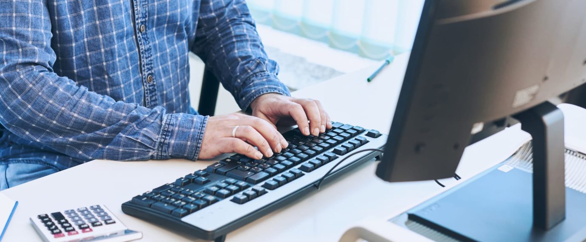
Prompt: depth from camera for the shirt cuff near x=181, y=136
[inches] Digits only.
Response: 58.7

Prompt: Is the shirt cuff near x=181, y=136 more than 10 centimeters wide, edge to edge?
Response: No

